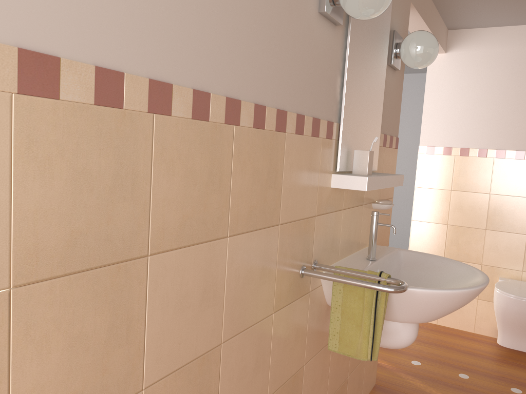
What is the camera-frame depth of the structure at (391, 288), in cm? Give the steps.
Opposite edges: (301, 267), (407, 286)
Real size across the line of sight ≈ 34.6 cm
Apparent size = √((407 − 301)² + (286 − 267)²) = 108 px
Focal length ≈ 460 px
Distance from the camera = focal length × real size / apparent size = 460 × 34.6 / 108 = 147.4 cm
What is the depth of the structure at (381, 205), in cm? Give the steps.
Opposite edges: (372, 206), (393, 203)
Real size across the line of sight ≈ 10.1 cm
Apparent size = √((393 − 372)² + (206 − 203)²) = 21 px
Distance from the camera = focal length × real size / apparent size = 460 × 10.1 / 21 = 221.2 cm
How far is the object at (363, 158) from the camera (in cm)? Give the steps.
Opposite edges: (375, 137), (368, 175)
Real size across the line of sight ≈ 14.8 cm
Apparent size = √((375 − 368)² + (175 − 137)²) = 39 px
Distance from the camera = focal length × real size / apparent size = 460 × 14.8 / 39 = 174.6 cm
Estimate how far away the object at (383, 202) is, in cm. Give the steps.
Opposite edges: (376, 202), (393, 203)
Real size across the line of sight ≈ 8.3 cm
Apparent size = √((393 − 376)² + (203 − 202)²) = 17 px
Distance from the camera = focal length × real size / apparent size = 460 × 8.3 / 17 = 224.6 cm
